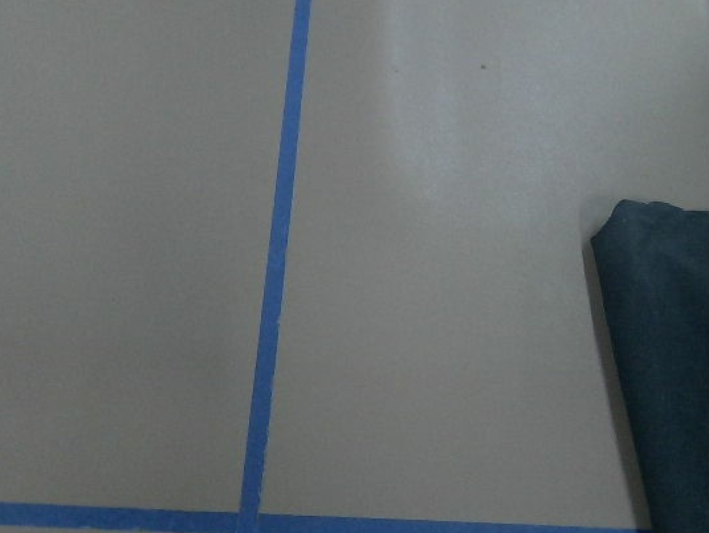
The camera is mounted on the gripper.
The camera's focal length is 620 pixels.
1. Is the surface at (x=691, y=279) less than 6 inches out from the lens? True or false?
false
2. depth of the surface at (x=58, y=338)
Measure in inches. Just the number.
12.1
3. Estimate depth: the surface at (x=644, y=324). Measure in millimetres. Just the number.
350
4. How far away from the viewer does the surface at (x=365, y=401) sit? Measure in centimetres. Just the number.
31.9
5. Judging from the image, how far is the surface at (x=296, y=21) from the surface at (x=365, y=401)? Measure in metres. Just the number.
0.239
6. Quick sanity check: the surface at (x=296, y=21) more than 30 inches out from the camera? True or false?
false
